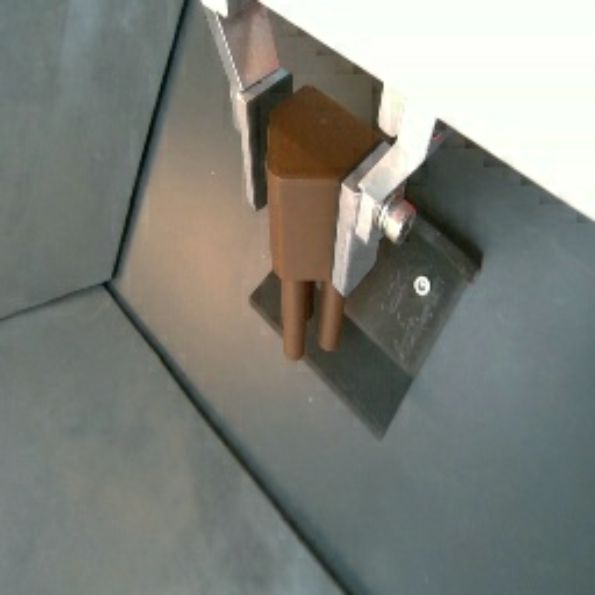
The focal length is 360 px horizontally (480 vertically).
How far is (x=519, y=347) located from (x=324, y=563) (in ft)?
0.684

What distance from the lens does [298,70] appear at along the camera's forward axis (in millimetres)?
273

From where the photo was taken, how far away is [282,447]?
0.320 m

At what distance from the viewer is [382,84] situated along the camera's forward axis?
9.70 inches

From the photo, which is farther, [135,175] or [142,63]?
[135,175]

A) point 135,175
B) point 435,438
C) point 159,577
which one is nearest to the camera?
point 435,438

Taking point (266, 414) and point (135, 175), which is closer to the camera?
point (266, 414)

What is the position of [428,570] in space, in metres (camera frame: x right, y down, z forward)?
(0.103, 0.154, 0.269)

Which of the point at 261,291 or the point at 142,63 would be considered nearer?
the point at 261,291

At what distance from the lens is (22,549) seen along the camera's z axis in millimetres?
313

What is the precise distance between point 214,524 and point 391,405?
179 mm

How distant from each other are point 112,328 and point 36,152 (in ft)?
0.474

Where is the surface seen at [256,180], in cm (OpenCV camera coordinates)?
(-1.4, -3.5, 14.5)

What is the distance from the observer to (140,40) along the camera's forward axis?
1.027ft

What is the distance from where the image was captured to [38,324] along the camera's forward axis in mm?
389

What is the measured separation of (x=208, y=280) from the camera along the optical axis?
33.9cm

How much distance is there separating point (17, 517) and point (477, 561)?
0.382 meters

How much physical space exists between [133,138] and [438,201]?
0.276m

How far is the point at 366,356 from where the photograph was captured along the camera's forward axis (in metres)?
0.258

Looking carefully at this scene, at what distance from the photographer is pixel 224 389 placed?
345mm

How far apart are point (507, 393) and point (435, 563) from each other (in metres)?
0.112

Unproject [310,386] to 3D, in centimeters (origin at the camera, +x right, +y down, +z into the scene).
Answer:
(1.6, 5.6, 30.0)

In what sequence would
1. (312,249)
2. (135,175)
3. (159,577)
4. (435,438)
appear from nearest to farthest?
1. (312,249)
2. (435,438)
3. (159,577)
4. (135,175)
